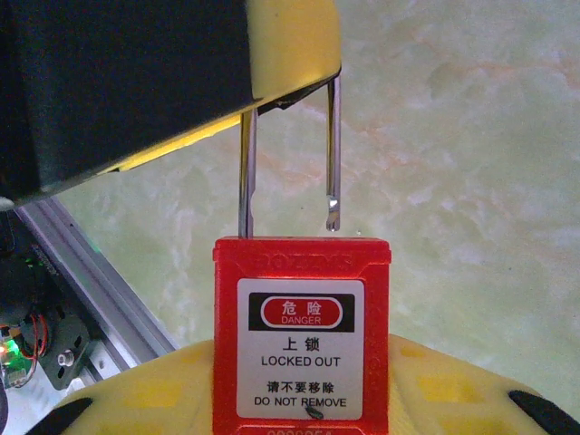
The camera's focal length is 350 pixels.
The red padlock at pixel (302, 335) is how far from the camera?
Answer:
roughly 7.4 centimetres
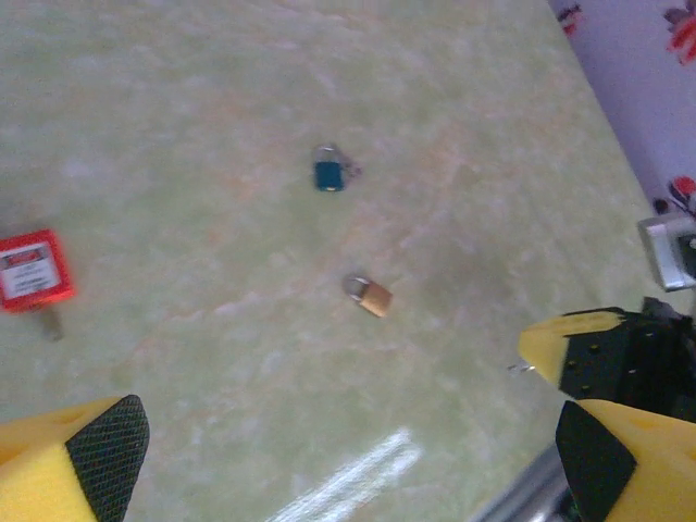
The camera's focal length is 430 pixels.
The blue padlock at pixel (328, 173) is how far from the camera?
Answer:
roughly 38.4 centimetres
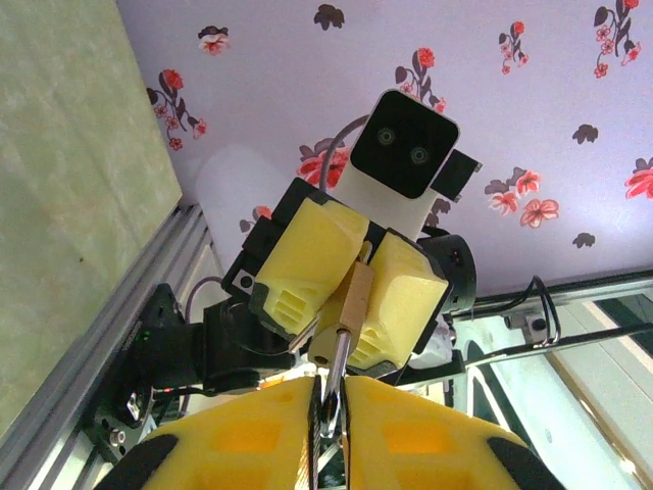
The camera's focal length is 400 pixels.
The key at pixel (334, 377) is how far from the camera?
Answer:
roughly 9.5 centimetres
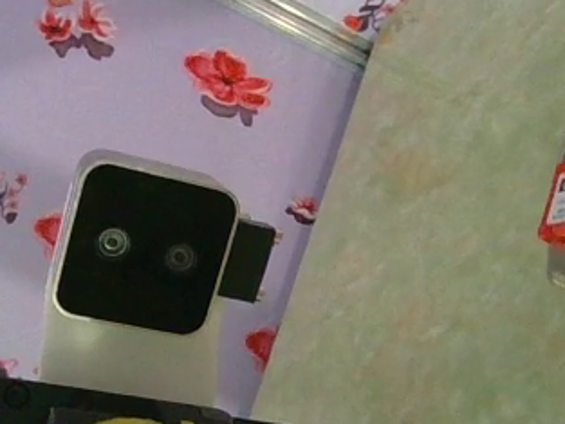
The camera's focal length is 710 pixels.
Point (446, 340) is how far from the camera?
Answer:
roughly 45.9 centimetres
